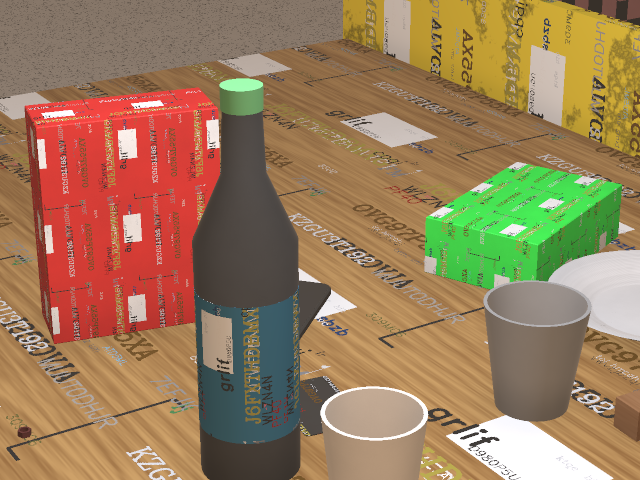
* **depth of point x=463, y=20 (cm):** 198
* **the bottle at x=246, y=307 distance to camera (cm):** 103
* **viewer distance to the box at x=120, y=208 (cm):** 128
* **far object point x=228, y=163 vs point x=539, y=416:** point x=539, y=416
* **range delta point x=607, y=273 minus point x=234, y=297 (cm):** 39
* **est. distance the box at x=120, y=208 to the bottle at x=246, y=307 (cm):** 29
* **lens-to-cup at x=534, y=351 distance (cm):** 114
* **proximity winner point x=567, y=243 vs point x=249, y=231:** point x=249, y=231
